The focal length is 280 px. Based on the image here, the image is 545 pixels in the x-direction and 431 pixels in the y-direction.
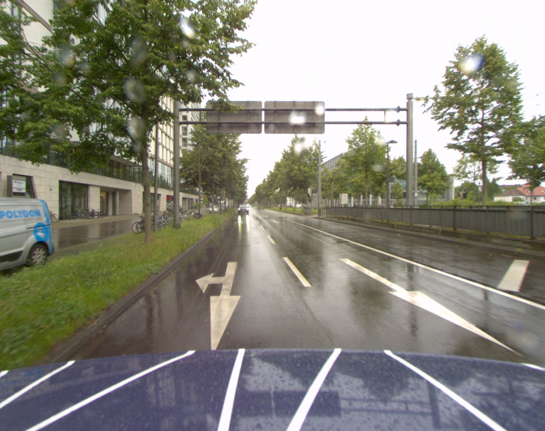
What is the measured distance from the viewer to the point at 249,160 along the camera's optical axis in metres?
39.3

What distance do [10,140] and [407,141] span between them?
55.4 ft

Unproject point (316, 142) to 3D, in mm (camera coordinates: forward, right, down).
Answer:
(39345, 5739, -9933)

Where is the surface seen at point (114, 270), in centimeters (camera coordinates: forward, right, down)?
(584, -346, 119)

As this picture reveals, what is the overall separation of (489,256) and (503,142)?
3793mm

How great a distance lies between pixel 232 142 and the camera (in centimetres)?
2742

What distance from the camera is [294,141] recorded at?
3921 cm

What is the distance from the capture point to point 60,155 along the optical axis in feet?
22.6

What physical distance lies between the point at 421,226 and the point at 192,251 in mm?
10162

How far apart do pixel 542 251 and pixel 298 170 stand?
30.2 m

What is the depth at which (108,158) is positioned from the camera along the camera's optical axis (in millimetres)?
9838

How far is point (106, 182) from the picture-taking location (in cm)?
3117

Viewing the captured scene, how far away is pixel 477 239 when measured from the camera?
10.4m

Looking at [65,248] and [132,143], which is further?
[65,248]

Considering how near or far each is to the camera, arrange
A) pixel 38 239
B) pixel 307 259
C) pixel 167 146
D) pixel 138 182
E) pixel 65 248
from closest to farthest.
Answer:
pixel 38 239
pixel 307 259
pixel 65 248
pixel 138 182
pixel 167 146

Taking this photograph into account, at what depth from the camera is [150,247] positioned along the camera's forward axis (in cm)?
898

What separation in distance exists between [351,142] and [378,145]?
187cm

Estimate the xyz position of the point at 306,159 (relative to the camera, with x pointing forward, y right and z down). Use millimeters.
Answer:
(40766, 4434, -7948)

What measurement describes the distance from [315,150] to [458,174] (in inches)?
797

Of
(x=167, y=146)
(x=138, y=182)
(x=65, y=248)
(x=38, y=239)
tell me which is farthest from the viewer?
(x=167, y=146)

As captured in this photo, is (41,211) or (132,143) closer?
(41,211)

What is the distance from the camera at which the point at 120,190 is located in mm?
36388

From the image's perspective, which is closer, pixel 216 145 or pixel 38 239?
pixel 38 239
